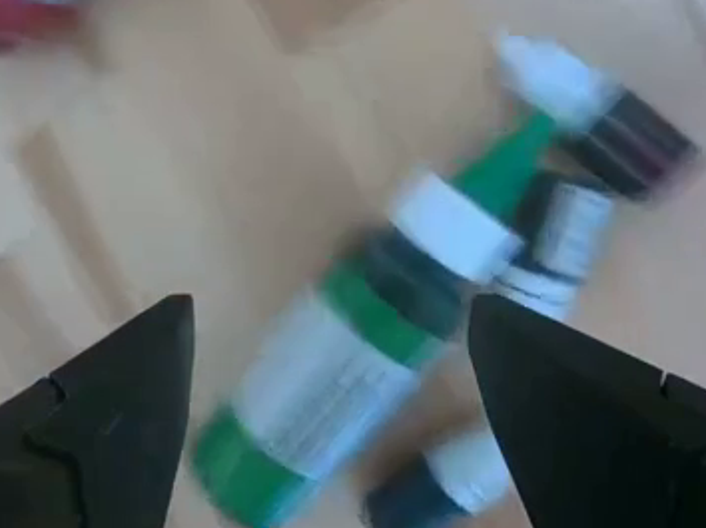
Need to know how long the green bottle is before moving on.
Around 0.120 metres.
What's the range from the camera to the green bottle?
Around 0.144 metres.
Is the breadth of the green bottle smaller than 0.01 metres?
No.
